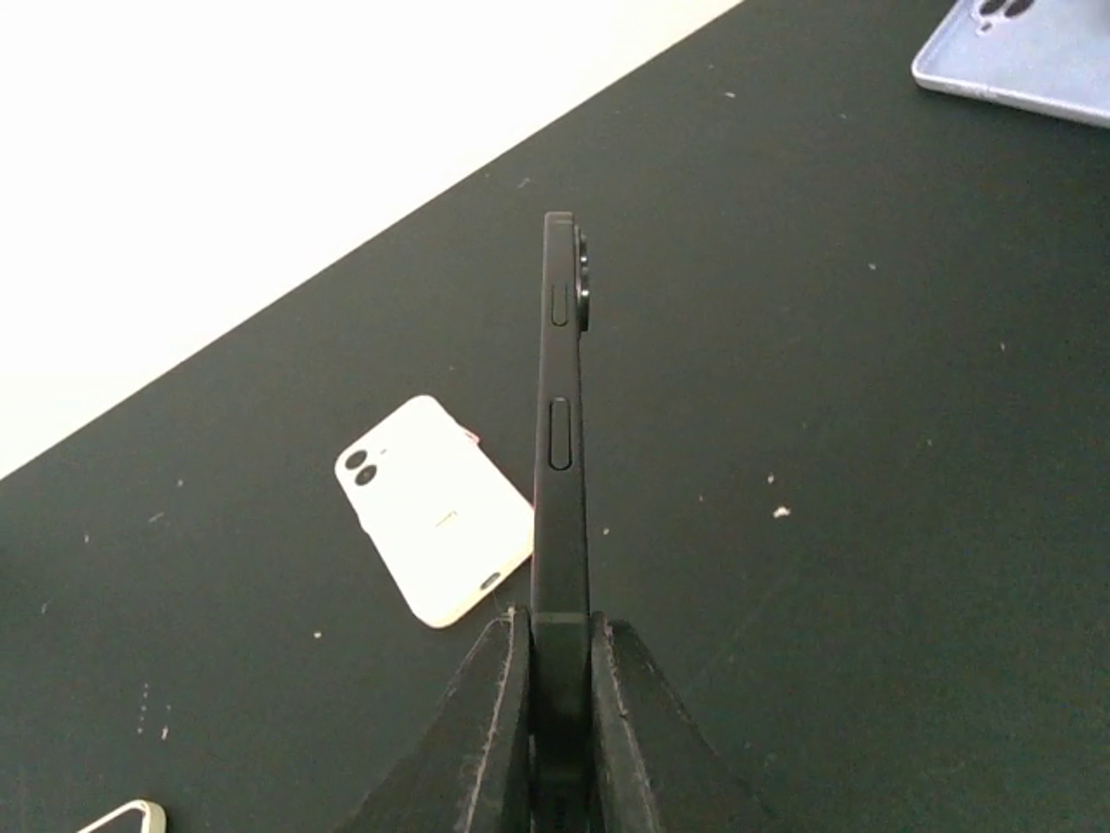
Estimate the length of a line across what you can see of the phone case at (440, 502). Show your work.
Physical size ~ 7.5 cm
Endpoints: (378, 553), (490, 462)
Size in the image = sqrt((490 - 378)**2 + (553 - 462)**2) = 144 px
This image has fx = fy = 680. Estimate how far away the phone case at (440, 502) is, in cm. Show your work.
Depth = focal length * physical size / size in the image = 680 * 7.5 / 144 = 35.4 cm
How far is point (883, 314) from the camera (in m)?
0.333
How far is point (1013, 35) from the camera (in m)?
0.419
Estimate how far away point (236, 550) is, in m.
0.426
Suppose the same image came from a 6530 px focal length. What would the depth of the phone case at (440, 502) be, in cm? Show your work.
Depth = focal length * physical size / size in the image = 6530 * 7.5 / 144 = 340.1 cm
